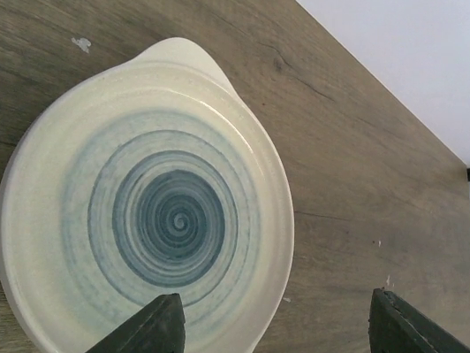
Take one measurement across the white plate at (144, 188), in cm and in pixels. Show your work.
True size ≈ 18.5 cm
Edges: (5, 174), (293, 243)
Size in pixels = √((293 − 5)² + (243 − 174)²) = 296 px
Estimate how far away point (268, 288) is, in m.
0.255
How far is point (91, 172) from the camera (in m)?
0.177
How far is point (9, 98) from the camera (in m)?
0.163
